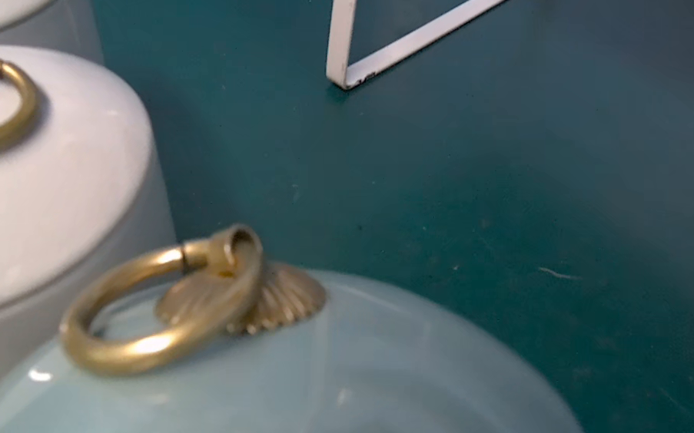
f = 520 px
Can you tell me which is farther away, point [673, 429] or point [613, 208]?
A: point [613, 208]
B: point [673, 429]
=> A: point [613, 208]
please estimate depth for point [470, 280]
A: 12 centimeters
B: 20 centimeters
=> B: 20 centimeters
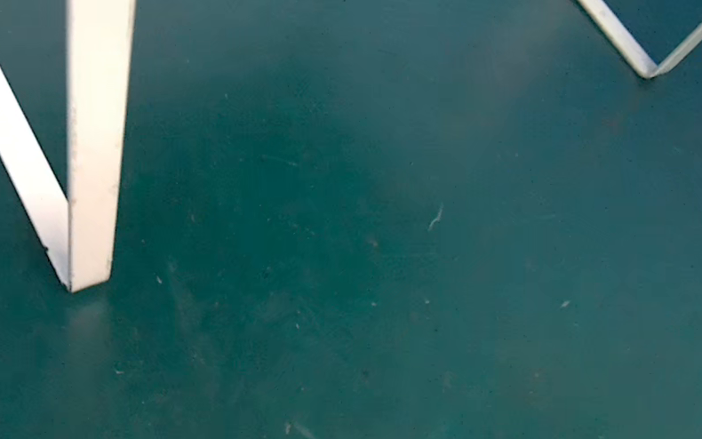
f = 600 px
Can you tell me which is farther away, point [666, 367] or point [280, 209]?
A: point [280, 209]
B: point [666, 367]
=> B: point [666, 367]
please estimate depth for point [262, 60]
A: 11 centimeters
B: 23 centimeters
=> B: 23 centimeters
